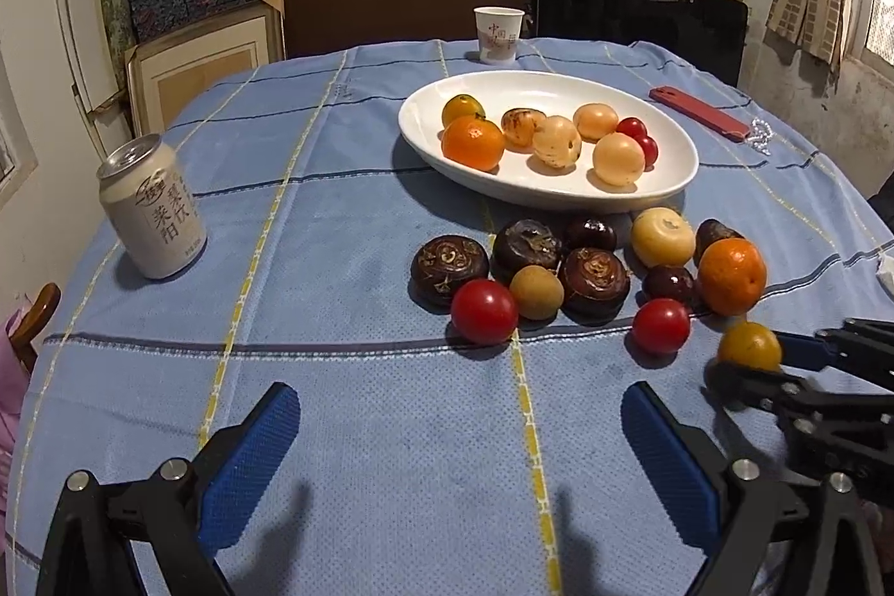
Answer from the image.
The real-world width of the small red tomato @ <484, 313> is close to 32 mm.
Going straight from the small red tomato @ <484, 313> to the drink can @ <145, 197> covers 216 mm.
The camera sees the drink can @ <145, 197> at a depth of 184 mm.
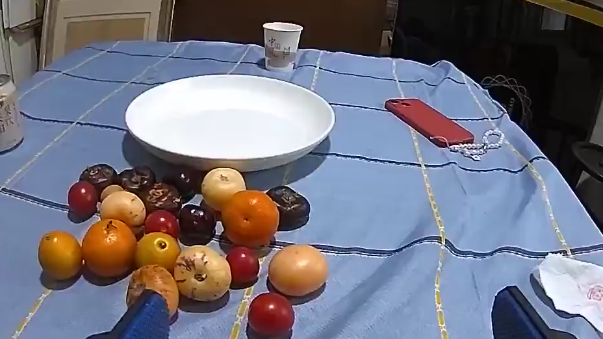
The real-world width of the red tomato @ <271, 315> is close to 30 mm.
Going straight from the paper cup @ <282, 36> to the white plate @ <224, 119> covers 248 mm.
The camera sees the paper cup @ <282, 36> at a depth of 678 mm.
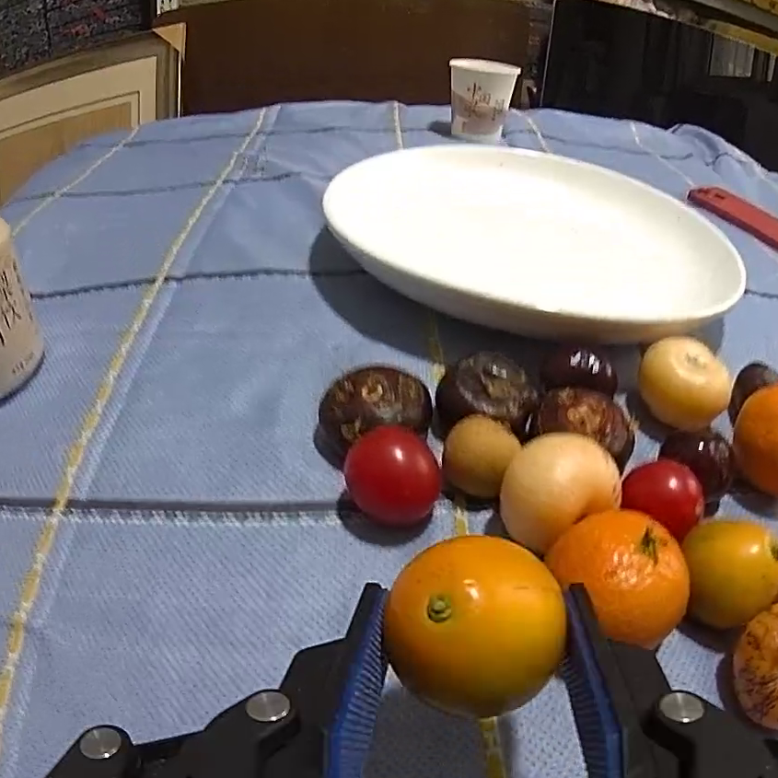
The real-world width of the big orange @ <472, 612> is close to 35 mm.
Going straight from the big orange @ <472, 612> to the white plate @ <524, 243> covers 294 mm.
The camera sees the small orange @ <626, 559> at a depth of 151 mm.
